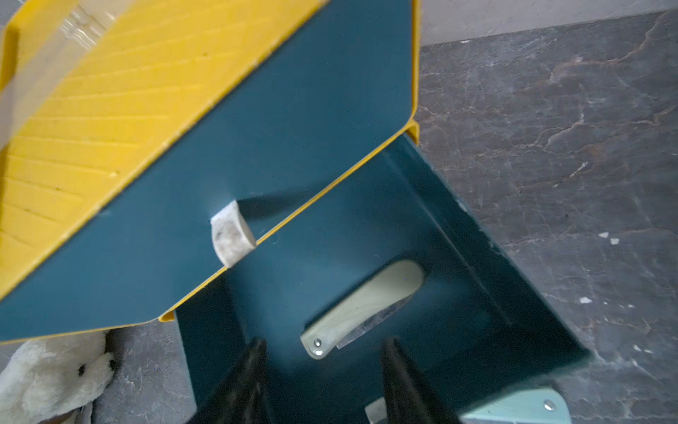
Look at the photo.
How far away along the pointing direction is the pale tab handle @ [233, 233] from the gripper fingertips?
It's 1.2 cm.

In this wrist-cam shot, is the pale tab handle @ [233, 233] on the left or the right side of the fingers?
Left!

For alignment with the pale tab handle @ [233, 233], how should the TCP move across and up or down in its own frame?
It's 3.5 cm left and 4.2 cm up.

